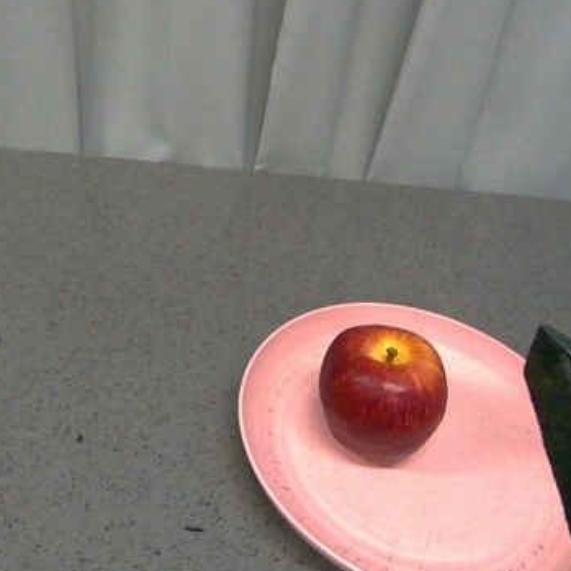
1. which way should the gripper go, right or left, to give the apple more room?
left
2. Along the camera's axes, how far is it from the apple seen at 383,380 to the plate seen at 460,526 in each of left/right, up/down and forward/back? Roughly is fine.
right by 0.05 meters / down by 0.09 meters / forward by 0.00 meters
